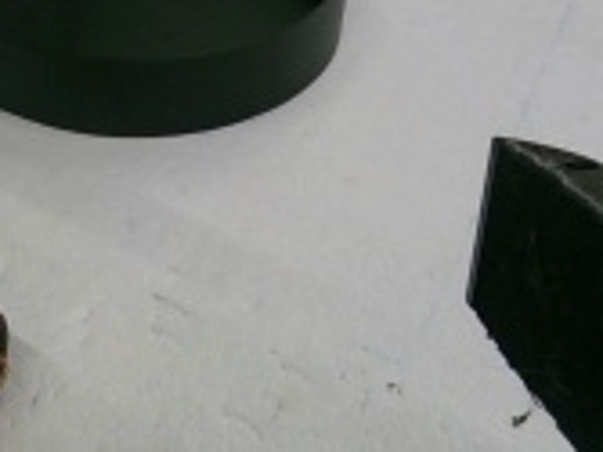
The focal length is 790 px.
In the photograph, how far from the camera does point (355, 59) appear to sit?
295mm

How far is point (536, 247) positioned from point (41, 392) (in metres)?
0.124

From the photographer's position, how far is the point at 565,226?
98mm

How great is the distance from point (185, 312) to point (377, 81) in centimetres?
12.4

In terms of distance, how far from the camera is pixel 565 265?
0.098 meters

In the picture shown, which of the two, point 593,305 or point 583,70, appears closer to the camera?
point 593,305

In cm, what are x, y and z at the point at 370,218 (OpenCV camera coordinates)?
(1.9, -0.2, 23.5)

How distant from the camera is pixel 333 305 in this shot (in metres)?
0.210

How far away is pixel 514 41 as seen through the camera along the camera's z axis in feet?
1.027

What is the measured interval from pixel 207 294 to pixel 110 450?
0.051 metres

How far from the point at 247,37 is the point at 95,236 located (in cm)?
11.7

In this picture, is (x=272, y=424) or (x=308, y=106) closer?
(x=272, y=424)

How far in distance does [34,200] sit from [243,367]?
0.084 metres

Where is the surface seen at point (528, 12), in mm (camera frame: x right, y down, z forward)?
(87, -83, 329)

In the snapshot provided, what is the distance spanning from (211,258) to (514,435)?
8.6cm

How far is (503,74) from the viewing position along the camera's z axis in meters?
0.296

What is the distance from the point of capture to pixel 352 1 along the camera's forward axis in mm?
325

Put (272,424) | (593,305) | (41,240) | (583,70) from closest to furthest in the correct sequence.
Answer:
1. (593,305)
2. (272,424)
3. (41,240)
4. (583,70)

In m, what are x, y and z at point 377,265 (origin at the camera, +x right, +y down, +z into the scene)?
(0.020, 0.011, 0.222)

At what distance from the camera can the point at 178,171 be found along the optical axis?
24.1 centimetres

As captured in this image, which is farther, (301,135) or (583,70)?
(583,70)

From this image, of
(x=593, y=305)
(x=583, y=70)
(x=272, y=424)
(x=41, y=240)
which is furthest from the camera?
(x=583, y=70)

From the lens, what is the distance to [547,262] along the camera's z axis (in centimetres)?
10.1
